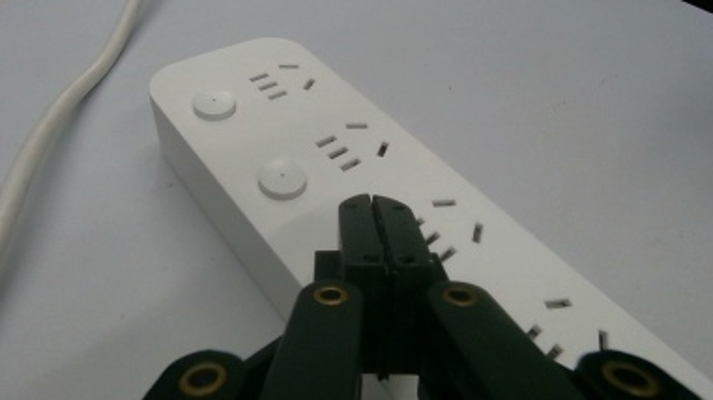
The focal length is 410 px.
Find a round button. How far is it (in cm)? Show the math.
Position in the image: (212, 103)
Endpoints: (193, 106), (234, 106)
Size in pixels = 234 - 193 = 41 px
Real size ≈ 1.4 cm
Depth = focal length · real size / size in pixels = 410 · 1.4 / 41 = 14.0 cm
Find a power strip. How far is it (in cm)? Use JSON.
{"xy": [281, 144], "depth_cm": 13.3}
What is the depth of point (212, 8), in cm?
23.9
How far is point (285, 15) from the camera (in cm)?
24.2
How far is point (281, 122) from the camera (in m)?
0.140
